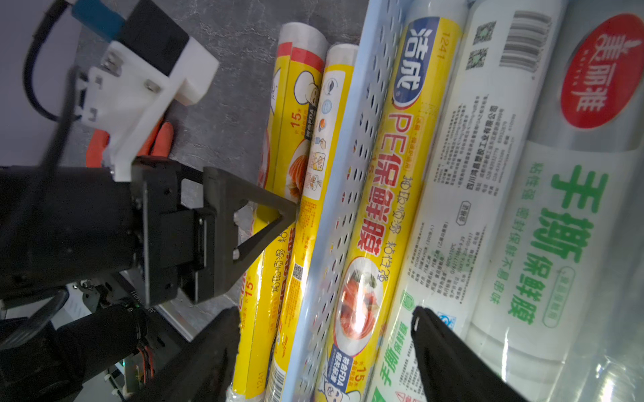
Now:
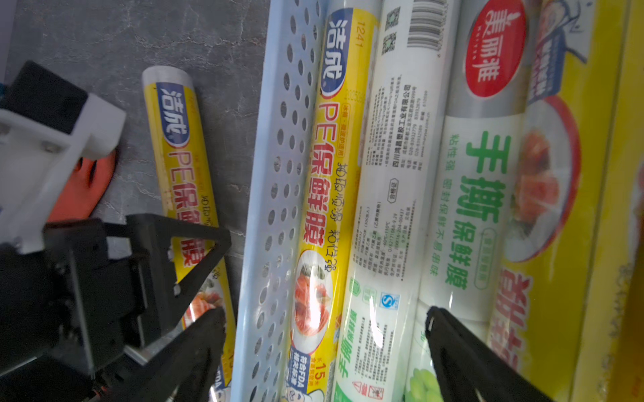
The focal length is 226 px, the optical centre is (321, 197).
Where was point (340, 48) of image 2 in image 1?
[420, 59]
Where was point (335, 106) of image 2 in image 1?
[408, 117]
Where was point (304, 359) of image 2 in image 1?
[346, 360]
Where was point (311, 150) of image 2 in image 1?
[375, 158]
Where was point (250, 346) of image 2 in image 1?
[306, 341]
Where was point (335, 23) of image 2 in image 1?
[417, 32]
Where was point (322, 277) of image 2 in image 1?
[374, 286]
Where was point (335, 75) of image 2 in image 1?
[411, 86]
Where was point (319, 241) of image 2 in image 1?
[375, 251]
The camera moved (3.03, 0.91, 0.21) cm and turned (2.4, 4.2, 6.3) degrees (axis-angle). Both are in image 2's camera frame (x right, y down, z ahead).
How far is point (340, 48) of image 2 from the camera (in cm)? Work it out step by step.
In image 1: (420, 59)
Lens distortion: small, but non-square pixels can throw off triangulation
Depth by eye ≈ 14.7 cm
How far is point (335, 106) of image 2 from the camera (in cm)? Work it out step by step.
In image 1: (408, 117)
Lens distortion: small
Without the rotation = (408, 117) rotated by (-2.4, -4.2, -6.3) degrees = (380, 121)
Shift in x = 380 − 335 = 45 px
Pixels from centre = 380 − 321 = 59 px
Depth = (focal length × move right − pixels from centre × move ahead) / shift = (226 × 3.03 − 59 × 0.21) / 45 = (684.78 − 12.39) / 45 = 672.39 / 45 = 14.9 cm
